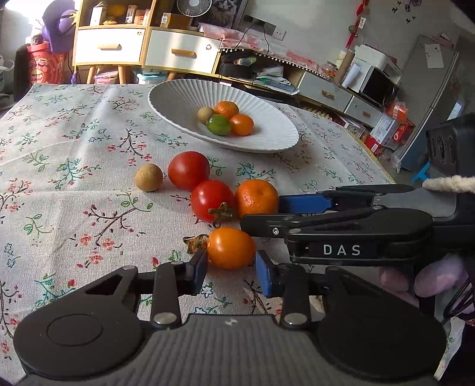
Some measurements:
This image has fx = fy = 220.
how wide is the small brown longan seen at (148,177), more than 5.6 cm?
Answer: no
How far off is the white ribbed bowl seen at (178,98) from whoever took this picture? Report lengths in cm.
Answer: 27.7 cm.
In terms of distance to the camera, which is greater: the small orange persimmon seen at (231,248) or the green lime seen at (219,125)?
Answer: The green lime is more distant.
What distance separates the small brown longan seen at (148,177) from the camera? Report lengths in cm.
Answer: Depth: 17.5 cm.
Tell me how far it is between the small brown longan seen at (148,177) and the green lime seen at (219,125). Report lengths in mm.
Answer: That's roughly 127 mm.
